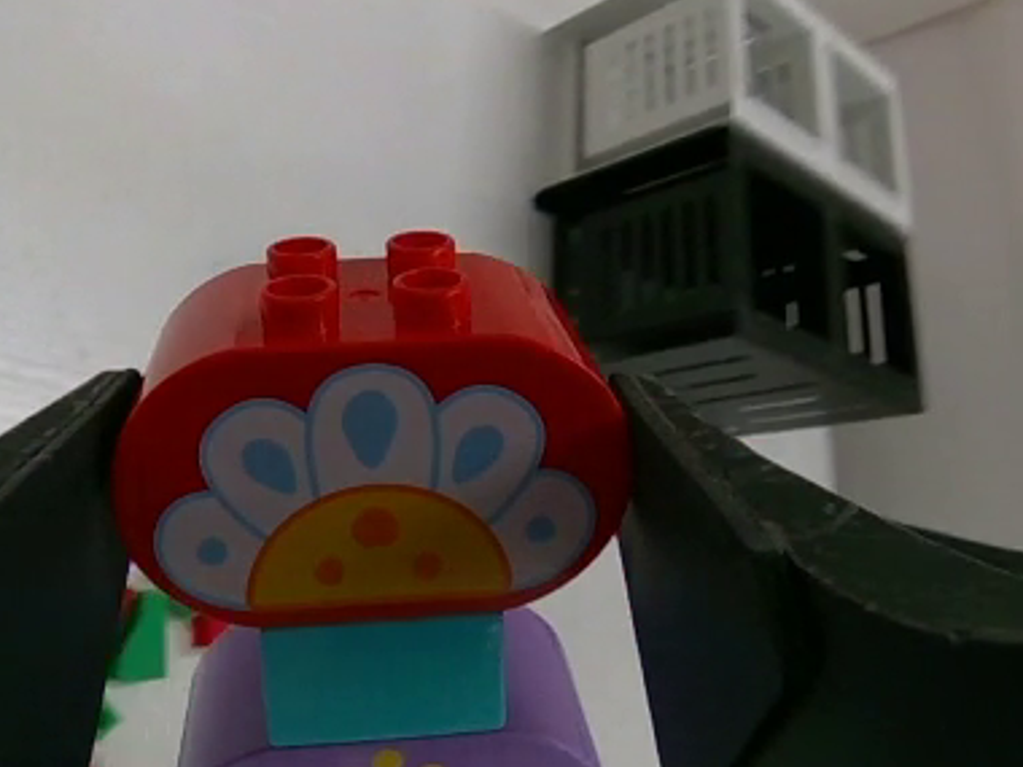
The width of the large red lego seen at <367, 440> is 6 cm.
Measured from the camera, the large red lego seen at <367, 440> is 12 cm away.
